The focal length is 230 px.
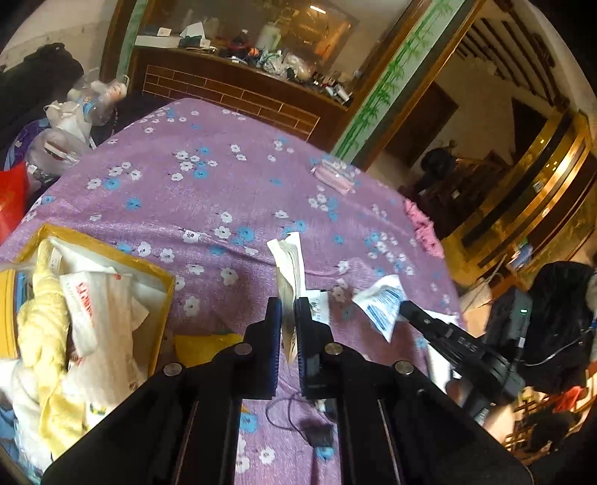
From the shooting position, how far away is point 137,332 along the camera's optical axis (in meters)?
0.169

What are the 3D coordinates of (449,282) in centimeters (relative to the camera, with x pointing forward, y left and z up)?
(52.5, -45.1, -10.2)

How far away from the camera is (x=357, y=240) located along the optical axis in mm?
428

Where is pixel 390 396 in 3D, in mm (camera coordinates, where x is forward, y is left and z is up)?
(61, -35, -52)

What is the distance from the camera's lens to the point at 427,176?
8.426 feet

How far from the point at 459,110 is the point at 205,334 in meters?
4.995

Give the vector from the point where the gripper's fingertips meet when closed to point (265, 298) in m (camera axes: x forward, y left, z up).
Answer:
(0.138, 0.026, -0.028)

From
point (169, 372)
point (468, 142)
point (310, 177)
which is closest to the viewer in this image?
point (169, 372)

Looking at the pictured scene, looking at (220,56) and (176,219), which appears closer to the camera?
(176,219)

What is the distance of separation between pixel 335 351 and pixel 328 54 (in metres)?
1.321

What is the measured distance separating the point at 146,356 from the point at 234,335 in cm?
9.0

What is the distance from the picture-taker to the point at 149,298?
193mm

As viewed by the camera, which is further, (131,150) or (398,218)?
(398,218)

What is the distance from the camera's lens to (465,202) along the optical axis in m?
2.324

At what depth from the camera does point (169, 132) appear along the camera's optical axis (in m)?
0.378

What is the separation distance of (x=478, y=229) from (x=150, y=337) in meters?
2.365

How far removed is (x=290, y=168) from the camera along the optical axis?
0.478 meters

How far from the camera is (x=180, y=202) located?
0.298m

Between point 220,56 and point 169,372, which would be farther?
point 220,56

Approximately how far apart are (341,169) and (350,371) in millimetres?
581

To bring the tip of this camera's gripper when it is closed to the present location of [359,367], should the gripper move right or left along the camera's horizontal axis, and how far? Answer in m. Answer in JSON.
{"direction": "right", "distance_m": 0.025}

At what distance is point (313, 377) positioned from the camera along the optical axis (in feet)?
0.237

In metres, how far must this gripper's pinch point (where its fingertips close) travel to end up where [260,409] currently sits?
0.139

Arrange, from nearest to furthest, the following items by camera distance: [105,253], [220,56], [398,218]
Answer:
[105,253]
[398,218]
[220,56]

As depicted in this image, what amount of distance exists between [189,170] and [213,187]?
56 mm

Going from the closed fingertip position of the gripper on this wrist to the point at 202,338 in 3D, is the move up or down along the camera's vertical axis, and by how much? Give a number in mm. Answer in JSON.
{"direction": "down", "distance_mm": 53}

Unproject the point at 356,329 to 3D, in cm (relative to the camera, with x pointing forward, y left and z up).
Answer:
(29.7, -9.6, -11.7)
